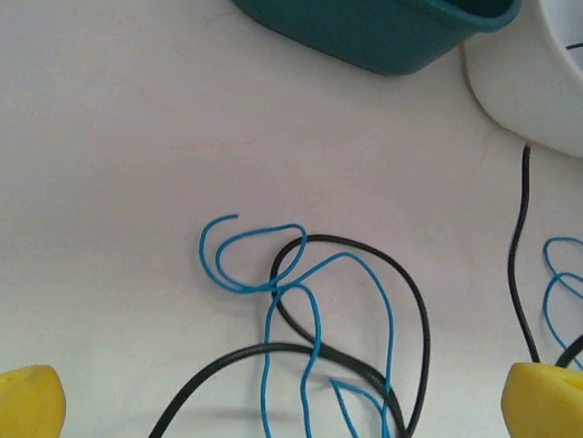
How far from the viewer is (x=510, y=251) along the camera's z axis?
0.887 feet

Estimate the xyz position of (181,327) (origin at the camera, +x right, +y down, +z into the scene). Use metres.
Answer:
(-0.042, 0.041, 0.166)

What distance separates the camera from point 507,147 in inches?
11.89

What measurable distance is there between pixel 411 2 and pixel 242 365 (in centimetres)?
17.0

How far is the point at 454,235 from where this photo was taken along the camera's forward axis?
25.2cm

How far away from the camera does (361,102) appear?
248mm

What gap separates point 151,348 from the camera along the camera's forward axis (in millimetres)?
158

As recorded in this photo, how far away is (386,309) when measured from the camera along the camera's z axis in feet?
0.702

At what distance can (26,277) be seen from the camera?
146 mm

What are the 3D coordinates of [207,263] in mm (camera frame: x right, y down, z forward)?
(-34, 18, 178)

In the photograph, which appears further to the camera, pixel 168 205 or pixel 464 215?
pixel 464 215

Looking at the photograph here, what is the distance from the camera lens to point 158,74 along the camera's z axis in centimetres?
19.3

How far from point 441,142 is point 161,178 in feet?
0.568

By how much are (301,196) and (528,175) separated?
0.602 ft

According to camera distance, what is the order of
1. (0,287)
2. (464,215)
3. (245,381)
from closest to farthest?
(0,287) → (245,381) → (464,215)

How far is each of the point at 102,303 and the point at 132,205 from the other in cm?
3.9

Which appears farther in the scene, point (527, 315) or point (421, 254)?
point (527, 315)
